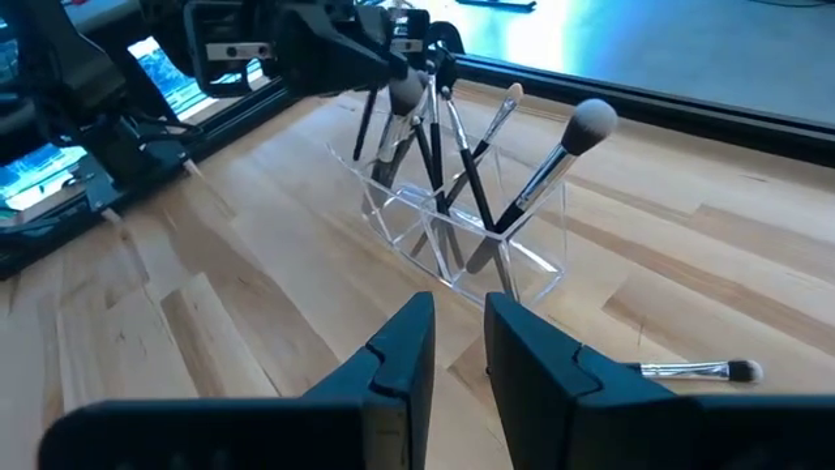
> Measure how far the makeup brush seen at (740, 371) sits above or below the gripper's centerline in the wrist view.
81 millimeters down
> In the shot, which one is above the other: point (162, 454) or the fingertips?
the fingertips
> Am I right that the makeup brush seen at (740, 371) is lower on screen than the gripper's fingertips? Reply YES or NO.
YES
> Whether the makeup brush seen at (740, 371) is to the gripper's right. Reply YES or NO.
YES
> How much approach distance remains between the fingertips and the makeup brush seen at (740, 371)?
76 millimeters
